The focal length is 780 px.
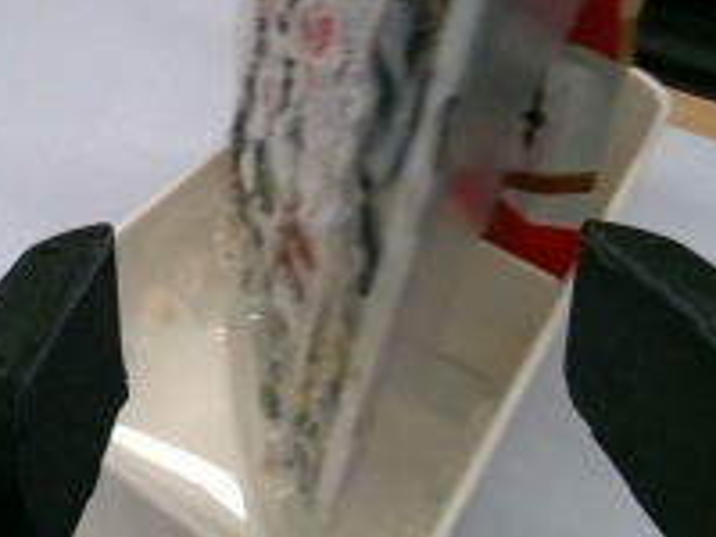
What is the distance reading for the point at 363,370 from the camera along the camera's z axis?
167mm

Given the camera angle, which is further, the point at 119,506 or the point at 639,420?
the point at 119,506

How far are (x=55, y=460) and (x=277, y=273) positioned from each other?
0.153 m

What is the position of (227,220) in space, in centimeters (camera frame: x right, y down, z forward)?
(-5.2, -1.9, 30.5)

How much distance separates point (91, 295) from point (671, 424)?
61mm

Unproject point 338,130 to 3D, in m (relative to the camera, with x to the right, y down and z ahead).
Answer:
(-0.005, -0.031, 0.176)

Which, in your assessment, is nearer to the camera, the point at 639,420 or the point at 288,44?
the point at 639,420

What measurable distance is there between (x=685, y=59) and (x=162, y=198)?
1.859 meters

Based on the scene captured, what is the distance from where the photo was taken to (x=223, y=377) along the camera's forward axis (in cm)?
28.4

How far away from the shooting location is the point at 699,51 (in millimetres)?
1904

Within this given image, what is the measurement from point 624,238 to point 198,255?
0.762 ft

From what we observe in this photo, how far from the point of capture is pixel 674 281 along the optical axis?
0.084 meters

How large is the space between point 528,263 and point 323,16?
0.362ft

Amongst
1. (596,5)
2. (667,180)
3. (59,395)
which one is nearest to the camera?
(59,395)

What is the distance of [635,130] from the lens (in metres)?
0.285

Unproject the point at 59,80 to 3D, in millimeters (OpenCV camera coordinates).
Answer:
(-164, -103, 409)

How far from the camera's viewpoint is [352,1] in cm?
16.8

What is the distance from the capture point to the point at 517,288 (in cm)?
26.0

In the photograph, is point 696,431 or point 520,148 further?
point 520,148

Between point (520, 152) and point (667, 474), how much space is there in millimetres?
171

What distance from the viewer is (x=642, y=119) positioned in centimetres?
28.6

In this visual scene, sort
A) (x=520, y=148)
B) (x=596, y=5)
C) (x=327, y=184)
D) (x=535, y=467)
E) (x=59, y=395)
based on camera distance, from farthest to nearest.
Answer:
1. (x=535, y=467)
2. (x=520, y=148)
3. (x=596, y=5)
4. (x=327, y=184)
5. (x=59, y=395)

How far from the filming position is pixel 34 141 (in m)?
0.371
